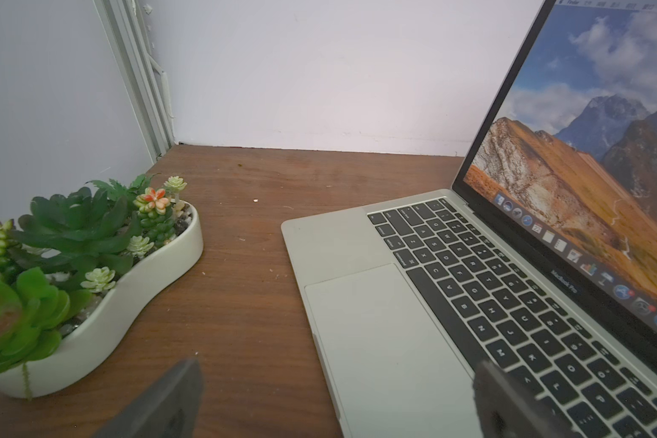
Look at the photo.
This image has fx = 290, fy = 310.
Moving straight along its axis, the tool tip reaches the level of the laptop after fourteen centimetres.
